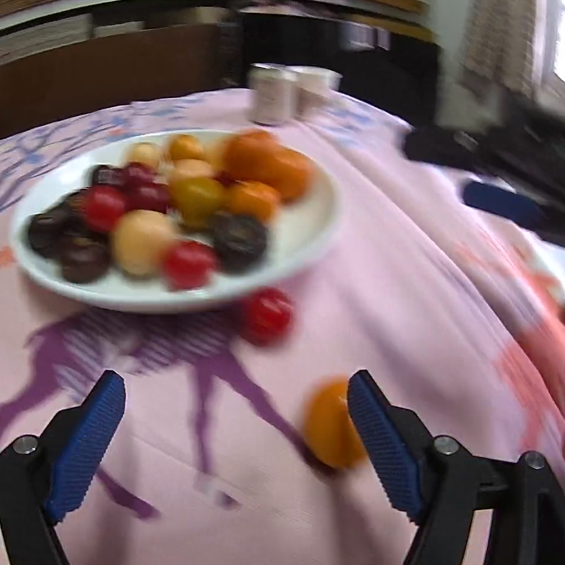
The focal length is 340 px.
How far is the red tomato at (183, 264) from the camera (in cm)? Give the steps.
Real span ≈ 3.0 cm
Edges: (162, 266), (215, 263)
Apparent span = √((215 − 162)² + (266 − 263)²) = 53 px
Distance from the camera = focal length × real span ÷ apparent span = 340 × 3.0 ÷ 53 = 19.2 cm
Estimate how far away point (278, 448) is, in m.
0.14
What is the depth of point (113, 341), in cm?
18.9
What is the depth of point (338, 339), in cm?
19.1
